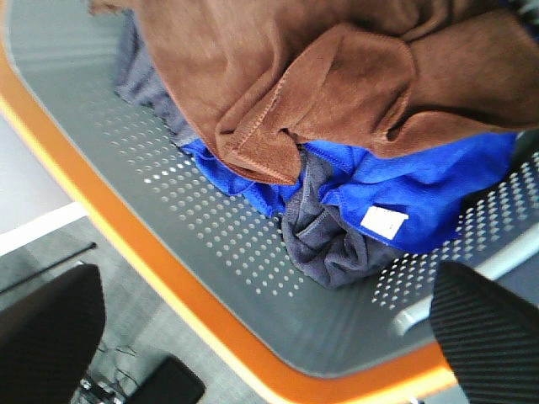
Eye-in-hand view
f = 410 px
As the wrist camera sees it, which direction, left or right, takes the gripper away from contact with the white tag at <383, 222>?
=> left
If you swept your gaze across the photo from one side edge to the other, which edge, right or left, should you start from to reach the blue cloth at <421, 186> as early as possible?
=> right
